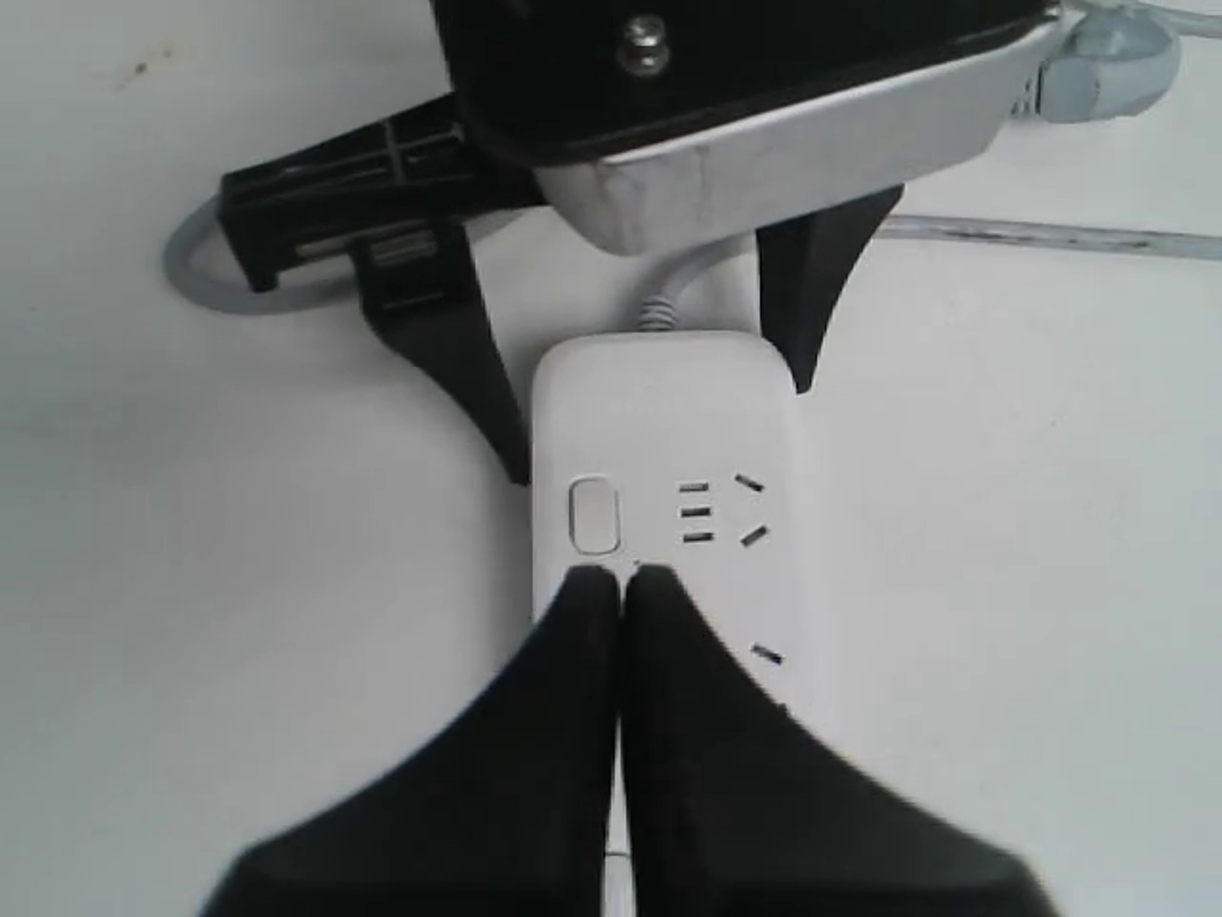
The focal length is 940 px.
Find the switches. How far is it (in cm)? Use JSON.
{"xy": [594, 514], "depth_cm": 22.8}
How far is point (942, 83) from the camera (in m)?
0.125
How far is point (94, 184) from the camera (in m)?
0.286
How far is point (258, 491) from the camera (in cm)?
25.4
